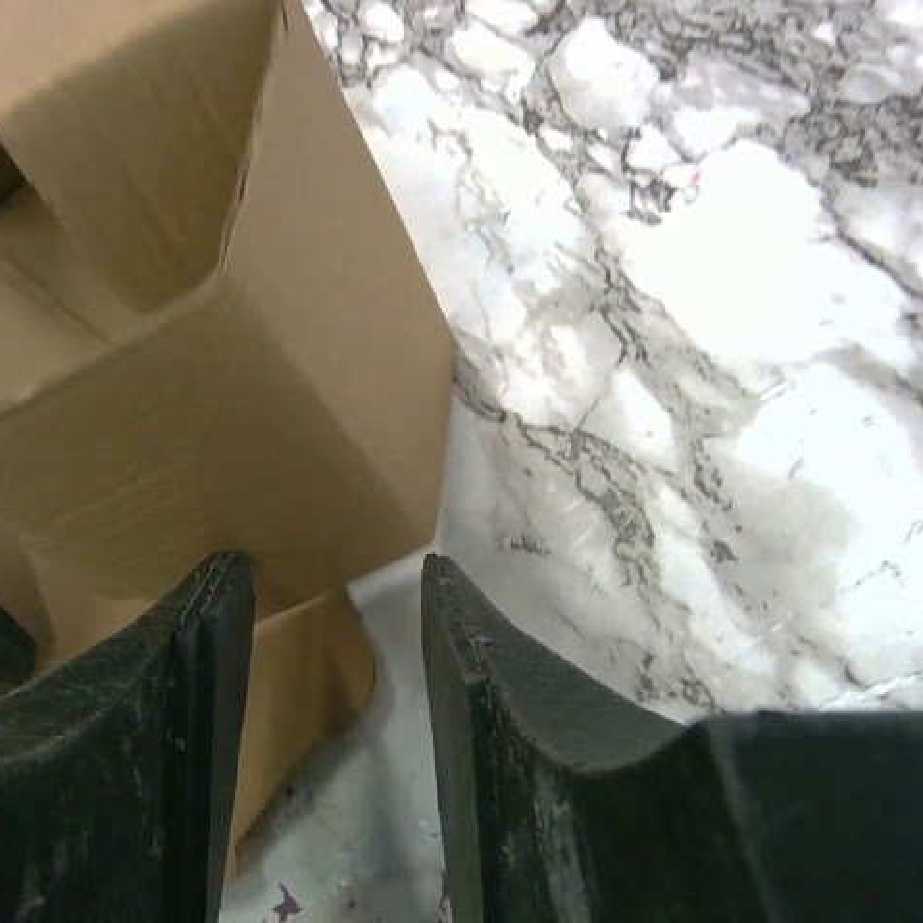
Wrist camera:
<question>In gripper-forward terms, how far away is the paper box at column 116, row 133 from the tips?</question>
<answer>17 mm</answer>
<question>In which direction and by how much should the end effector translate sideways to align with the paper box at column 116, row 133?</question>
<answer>left 25 mm</answer>
